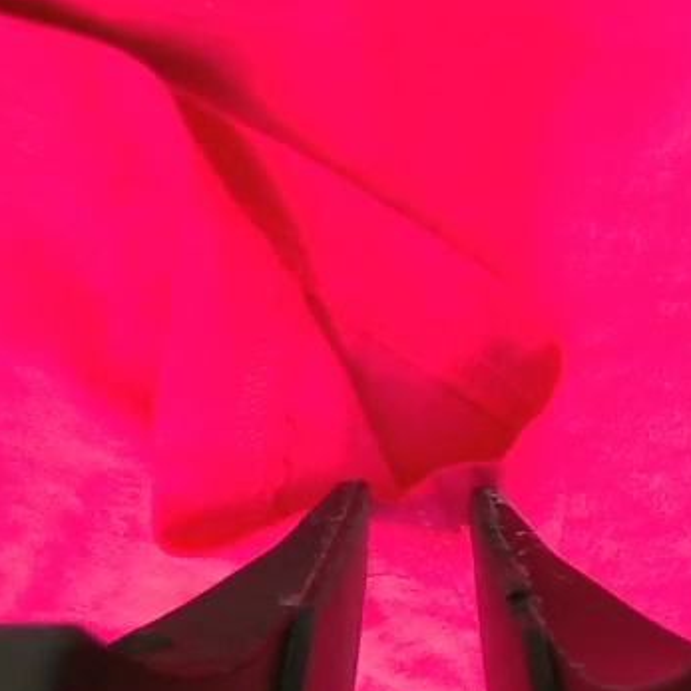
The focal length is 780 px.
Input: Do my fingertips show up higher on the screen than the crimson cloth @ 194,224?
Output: no
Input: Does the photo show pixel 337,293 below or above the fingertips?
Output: above
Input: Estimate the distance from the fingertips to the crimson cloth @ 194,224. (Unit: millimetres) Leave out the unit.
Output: 66
